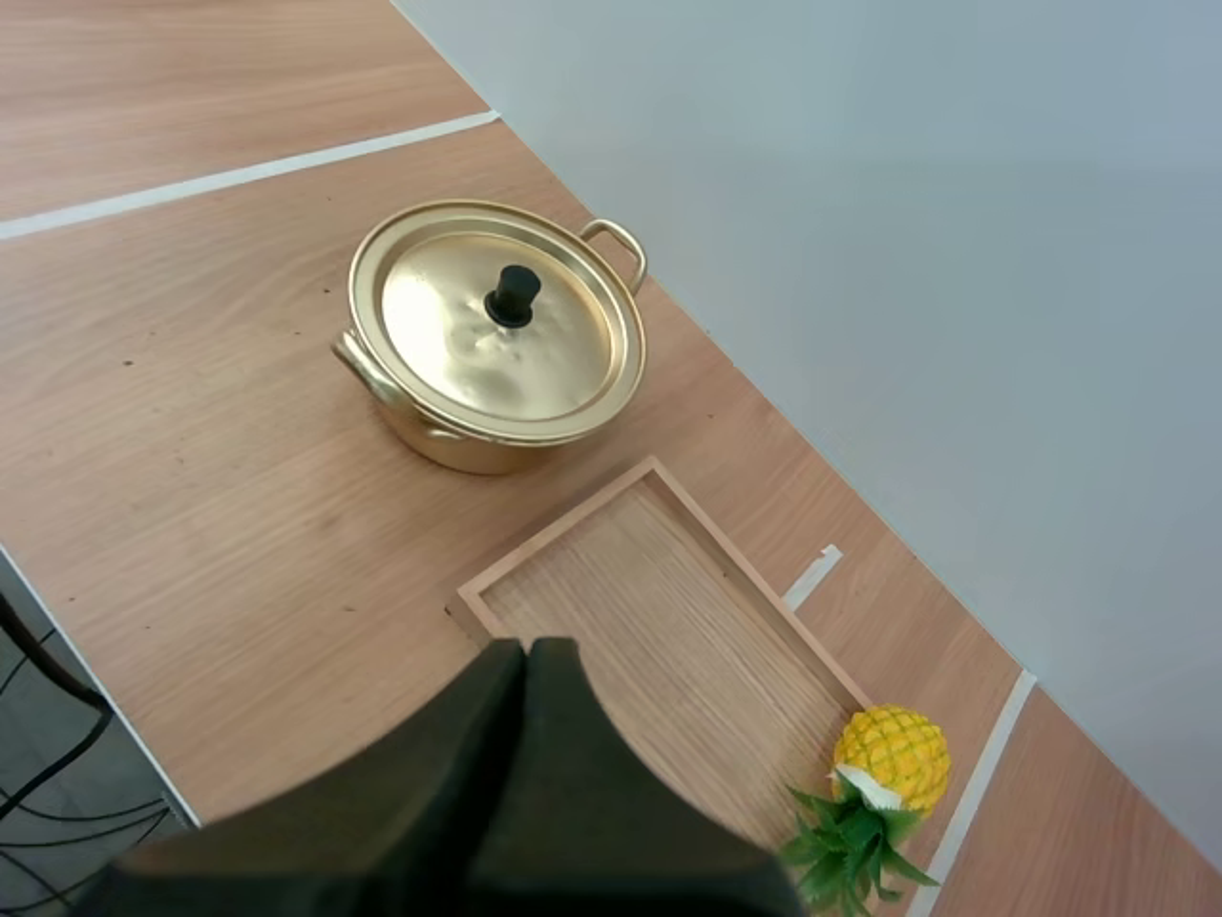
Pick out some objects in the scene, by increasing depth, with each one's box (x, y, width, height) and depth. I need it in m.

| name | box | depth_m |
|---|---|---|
| yellow toy pineapple | [781, 705, 170, 212] | 0.374 |
| gold pot | [332, 201, 315, 273] | 0.399 |
| wooden tray | [449, 458, 420, 388] | 0.423 |

